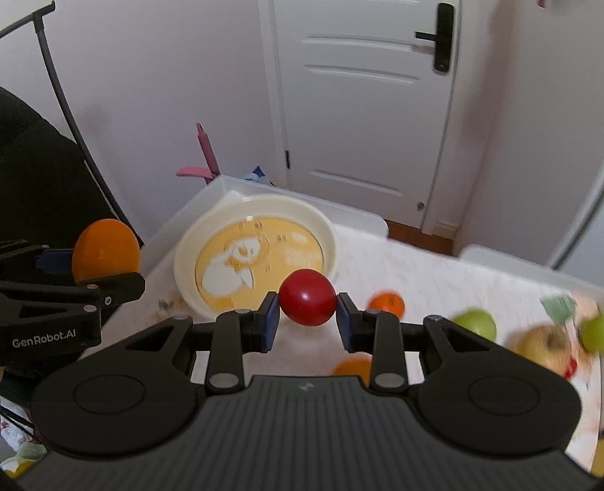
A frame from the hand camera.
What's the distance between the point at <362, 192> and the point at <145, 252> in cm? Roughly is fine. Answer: about 123 cm
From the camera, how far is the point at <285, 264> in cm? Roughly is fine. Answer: about 34 cm
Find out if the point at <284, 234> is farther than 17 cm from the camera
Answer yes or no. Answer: yes
